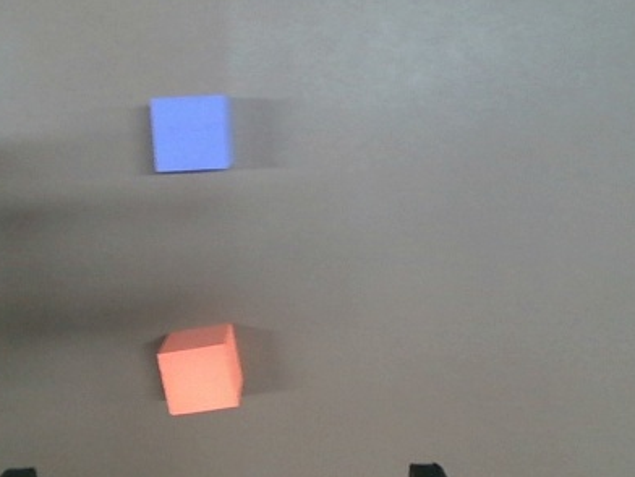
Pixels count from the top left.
(1) camera to the surface at 261,101 distance pls
Solution: 22.1 in.
(2) What is the distance between the camera and the orange block at 200,370?
Solution: 21.6 in.
(3) 40 in: is the surface at 496,257 farther than that from the camera?
Solution: No.
(4) What's the depth of the surface at 94,435 in this frame?
Solution: 24.4 in.
(5) How far does the surface at 44,33 lie from the point of view of this shot?
Solution: 21.2 in.
